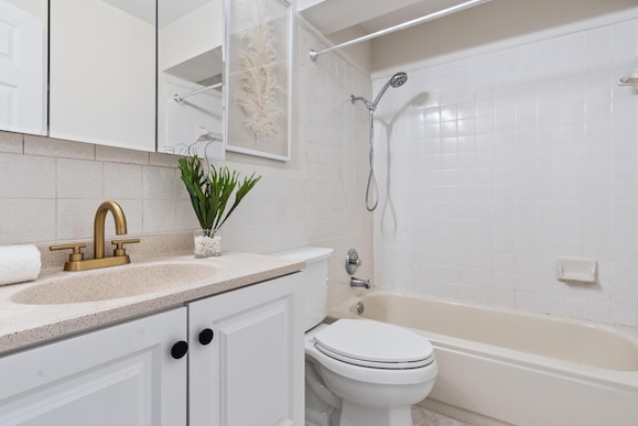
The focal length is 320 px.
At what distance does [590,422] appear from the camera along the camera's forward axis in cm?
129

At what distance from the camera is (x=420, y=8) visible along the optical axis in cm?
214

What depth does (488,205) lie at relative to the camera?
208 cm

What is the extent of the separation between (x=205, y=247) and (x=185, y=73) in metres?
0.65

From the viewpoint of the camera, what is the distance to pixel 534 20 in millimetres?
1933

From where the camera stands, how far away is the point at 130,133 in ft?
3.28

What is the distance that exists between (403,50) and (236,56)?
1507 mm

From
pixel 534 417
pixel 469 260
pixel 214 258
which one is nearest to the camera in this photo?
pixel 214 258

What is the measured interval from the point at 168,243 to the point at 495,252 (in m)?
1.94

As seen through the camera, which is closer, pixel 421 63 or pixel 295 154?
pixel 295 154

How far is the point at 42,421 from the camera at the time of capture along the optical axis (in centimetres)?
47

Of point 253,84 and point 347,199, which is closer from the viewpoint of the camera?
point 253,84

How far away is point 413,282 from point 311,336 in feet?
3.69

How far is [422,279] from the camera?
231 centimetres

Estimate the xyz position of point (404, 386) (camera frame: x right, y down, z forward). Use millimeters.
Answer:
(316, 640, 1178)

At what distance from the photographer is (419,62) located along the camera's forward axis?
7.55 ft

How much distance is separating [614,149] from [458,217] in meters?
0.89

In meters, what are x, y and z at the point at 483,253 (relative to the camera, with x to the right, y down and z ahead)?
(1.09, 0.27, 2.10)

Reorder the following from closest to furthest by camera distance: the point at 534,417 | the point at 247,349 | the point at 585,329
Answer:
the point at 247,349
the point at 534,417
the point at 585,329

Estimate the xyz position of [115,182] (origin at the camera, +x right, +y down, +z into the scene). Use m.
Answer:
(-0.63, -0.10, 0.97)

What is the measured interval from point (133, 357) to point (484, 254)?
6.84 feet

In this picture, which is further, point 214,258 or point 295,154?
point 295,154

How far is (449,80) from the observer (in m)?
2.19
